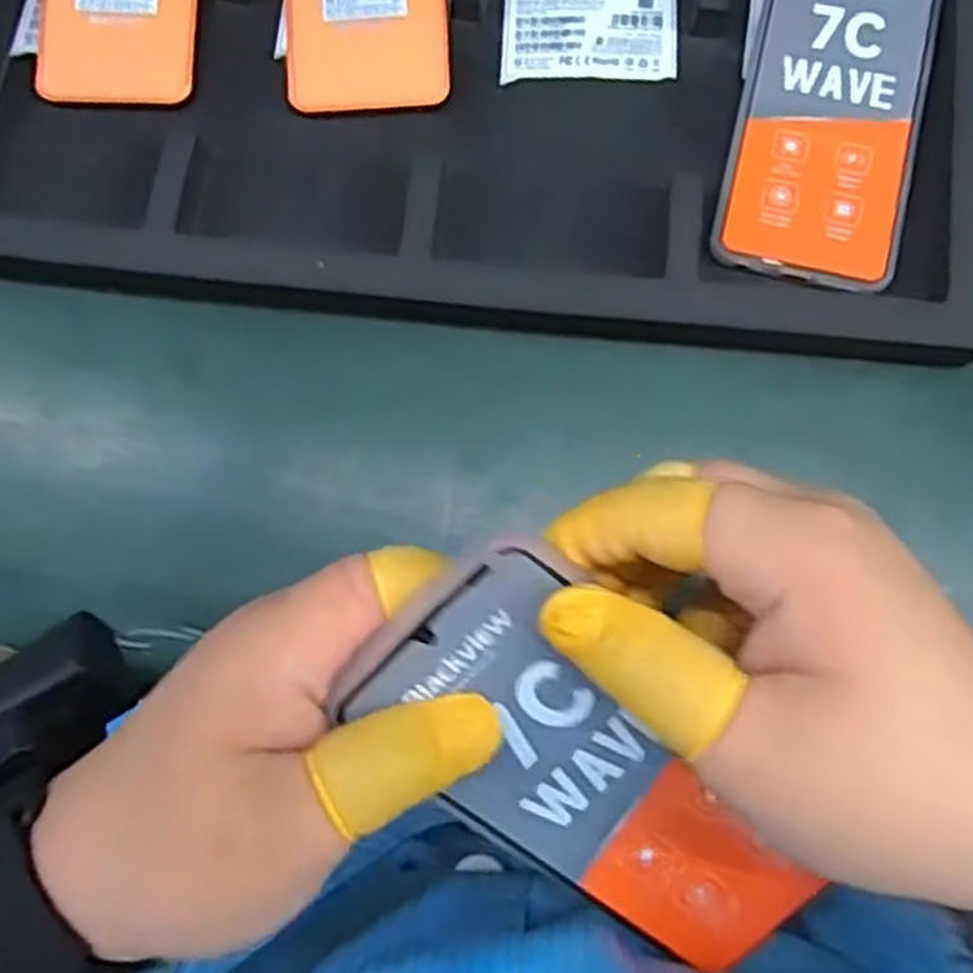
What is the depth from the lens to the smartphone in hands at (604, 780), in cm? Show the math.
Edge pixels: (416, 594), (735, 965)
Physical size across the line of sight ~ 14.3 cm
Size in the image = sqrt((735 - 416)**2 + (965 - 594)**2) = 489 px
Focal length ~ 960 px
Distance = focal length * physical size / size in the image = 960 * 14.3 / 489 = 28.1 cm
